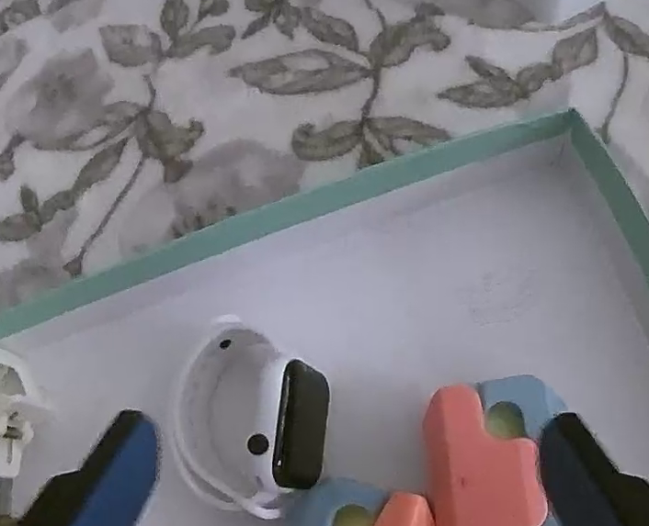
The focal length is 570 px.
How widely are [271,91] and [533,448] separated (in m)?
0.179

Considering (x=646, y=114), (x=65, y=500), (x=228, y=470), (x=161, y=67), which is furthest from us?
(x=161, y=67)

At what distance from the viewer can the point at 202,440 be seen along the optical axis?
18.0cm

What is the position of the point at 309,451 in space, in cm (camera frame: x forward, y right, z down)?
(15.9, -0.5, 5.5)

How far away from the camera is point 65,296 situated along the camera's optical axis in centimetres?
19.1

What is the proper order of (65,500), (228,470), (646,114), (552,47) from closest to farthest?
(65,500), (228,470), (646,114), (552,47)

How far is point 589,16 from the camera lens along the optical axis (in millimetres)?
222

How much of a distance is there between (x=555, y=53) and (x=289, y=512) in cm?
20.7

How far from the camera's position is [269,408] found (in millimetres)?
151

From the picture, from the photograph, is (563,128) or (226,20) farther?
(226,20)

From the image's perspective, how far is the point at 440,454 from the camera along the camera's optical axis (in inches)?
5.91

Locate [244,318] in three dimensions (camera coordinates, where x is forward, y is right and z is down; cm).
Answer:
(19.8, -2.8, 1.9)

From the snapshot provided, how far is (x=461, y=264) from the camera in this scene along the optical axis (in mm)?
188

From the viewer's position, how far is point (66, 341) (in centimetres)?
21.1

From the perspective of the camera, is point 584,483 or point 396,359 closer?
point 584,483

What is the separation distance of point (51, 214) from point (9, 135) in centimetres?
7.2

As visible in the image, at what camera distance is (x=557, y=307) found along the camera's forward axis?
0.176 metres

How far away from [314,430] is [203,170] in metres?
0.122

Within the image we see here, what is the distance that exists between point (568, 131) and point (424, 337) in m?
0.086

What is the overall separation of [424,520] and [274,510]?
0.043m

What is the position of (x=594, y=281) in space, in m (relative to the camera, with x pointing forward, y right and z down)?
(0.176, 0.091, 0.006)

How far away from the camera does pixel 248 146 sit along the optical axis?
231 millimetres

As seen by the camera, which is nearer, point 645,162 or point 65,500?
point 65,500
